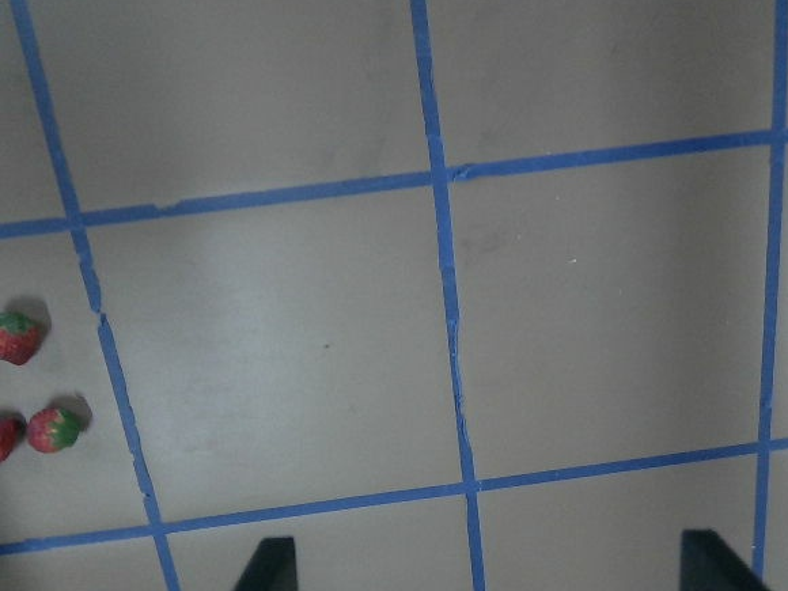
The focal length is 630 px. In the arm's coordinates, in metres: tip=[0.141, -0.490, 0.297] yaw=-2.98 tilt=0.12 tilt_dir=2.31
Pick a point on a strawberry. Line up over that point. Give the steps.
Strawberry: at (19, 332)
Spot straight below the gripper: (428, 318)
Gap right in the image ≈ -0.269 m
Gap up in the image ≈ 0.006 m (measured in the arm's xy plane; from this camera angle, the point appears below the landing spot)
Image right, in the arm's axes = (cos(yaw), sin(yaw)) = (cos(-2.98), sin(-2.98)) = (-0.987, -0.161)
Image up, in the arm's axes = (-sin(yaw), cos(yaw)) = (0.161, -0.987)
Move = gap right * image right + gap up * image up = -0.269 * (-0.987, -0.161) + 0.006 * (0.161, -0.987) = (0.266, 0.037) m
New position = tip + move = (0.141, -0.490) + (0.266, 0.037) = (0.407, -0.453) m
Distance to move = sqrt(0.266^2 + 0.037^2) = 0.269 m
Lined up already (within 0.02 m)? 0.269 >= 0.02, so no
